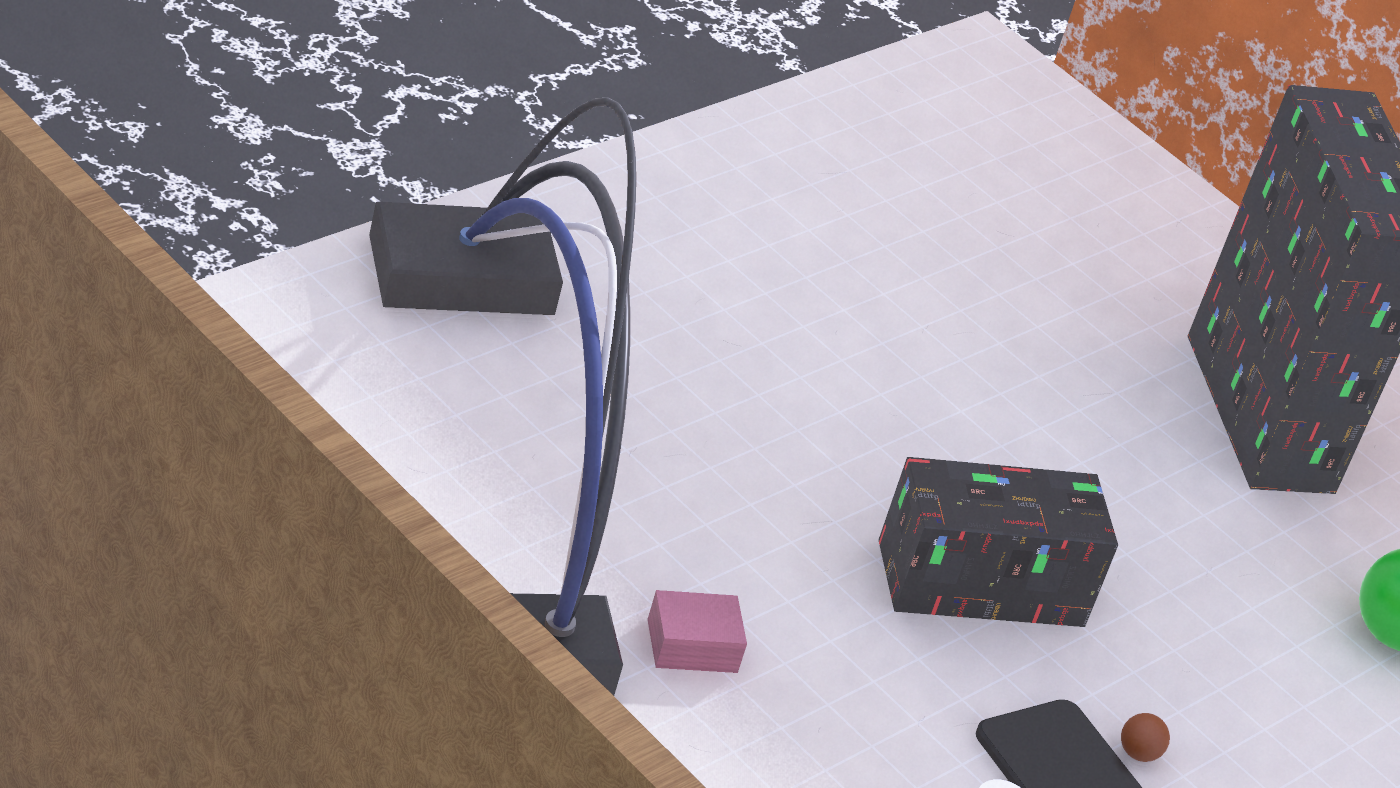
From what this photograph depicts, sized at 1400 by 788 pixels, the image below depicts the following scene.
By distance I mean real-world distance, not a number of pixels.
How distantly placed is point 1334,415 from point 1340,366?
43 mm

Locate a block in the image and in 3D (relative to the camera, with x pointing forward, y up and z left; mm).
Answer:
[697, 631], at (2008, -139, 1)

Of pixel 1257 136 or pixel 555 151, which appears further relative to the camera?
pixel 555 151

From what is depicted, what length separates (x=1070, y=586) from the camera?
2098 mm

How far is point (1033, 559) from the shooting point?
2079 mm

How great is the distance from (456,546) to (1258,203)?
2.821 feet

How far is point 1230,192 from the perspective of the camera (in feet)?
8.846

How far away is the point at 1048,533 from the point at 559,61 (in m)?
1.618

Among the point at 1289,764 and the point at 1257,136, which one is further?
the point at 1257,136

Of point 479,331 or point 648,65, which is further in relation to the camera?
point 648,65

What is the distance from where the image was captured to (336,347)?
217.1cm

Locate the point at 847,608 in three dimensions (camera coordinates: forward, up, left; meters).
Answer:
(2.089, -0.131, -0.090)

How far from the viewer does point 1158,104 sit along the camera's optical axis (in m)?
2.724

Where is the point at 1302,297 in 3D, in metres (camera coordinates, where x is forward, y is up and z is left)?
(2.205, 0.062, -0.388)

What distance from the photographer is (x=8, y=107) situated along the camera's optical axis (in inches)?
69.93

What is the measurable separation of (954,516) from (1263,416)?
29.3 centimetres

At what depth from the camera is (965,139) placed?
250.7cm

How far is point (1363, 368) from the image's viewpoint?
2.208m
